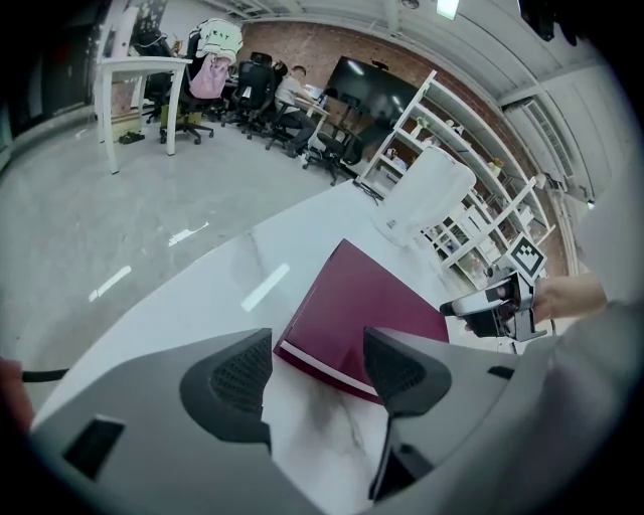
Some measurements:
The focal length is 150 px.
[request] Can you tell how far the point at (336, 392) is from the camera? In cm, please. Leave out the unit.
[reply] 12.6
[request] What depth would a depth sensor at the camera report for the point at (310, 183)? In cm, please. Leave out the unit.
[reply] 158.4
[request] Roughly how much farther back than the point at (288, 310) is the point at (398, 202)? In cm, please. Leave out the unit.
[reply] 18.7
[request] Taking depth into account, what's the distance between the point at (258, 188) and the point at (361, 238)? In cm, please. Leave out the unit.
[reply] 108.1
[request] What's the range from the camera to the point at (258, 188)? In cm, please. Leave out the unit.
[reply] 111.2
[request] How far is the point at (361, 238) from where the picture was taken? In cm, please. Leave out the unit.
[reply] 33.4
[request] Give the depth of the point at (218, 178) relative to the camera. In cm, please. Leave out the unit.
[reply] 98.2
